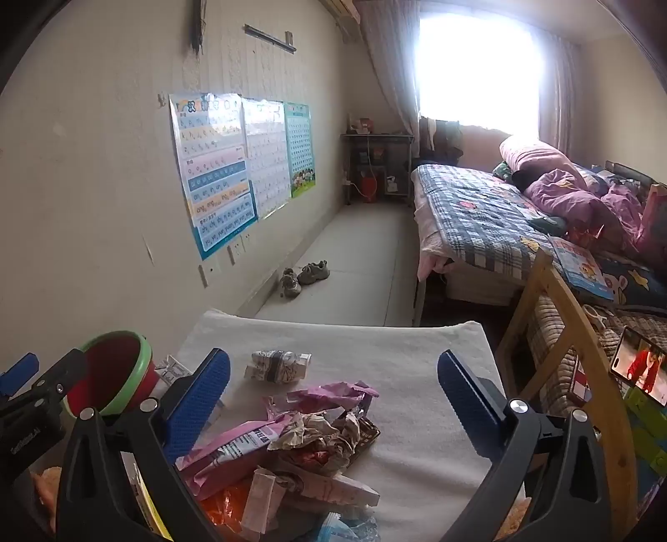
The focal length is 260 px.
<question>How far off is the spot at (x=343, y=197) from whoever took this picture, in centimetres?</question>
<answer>Roughly 247 cm.</answer>
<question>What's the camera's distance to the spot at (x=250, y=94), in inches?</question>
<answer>Roughly 34 in.</answer>
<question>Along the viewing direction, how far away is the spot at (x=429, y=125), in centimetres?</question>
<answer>Roughly 219 cm.</answer>
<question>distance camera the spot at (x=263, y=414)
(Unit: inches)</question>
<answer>Roughly 12 in.</answer>
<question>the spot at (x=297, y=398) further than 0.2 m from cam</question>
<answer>Yes.</answer>
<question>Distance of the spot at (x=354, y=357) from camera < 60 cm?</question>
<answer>Yes.</answer>
